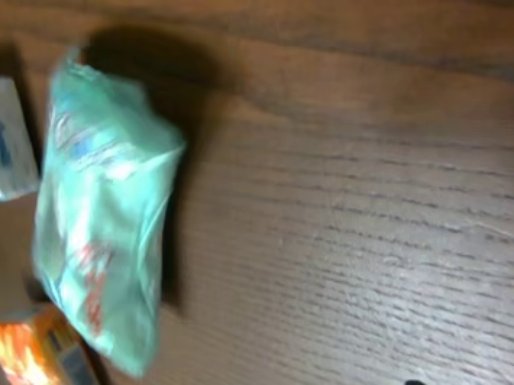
Vertical direction of the teal packet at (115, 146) from the snack bag at (41, 349) in the frame: up
Distance to the camera of the teal packet, compared with the snack bag at (41, 349): closer.
To be in the horizontal centre of the wrist-camera image, the snack bag at (41, 349) would need to be nudged to the right.
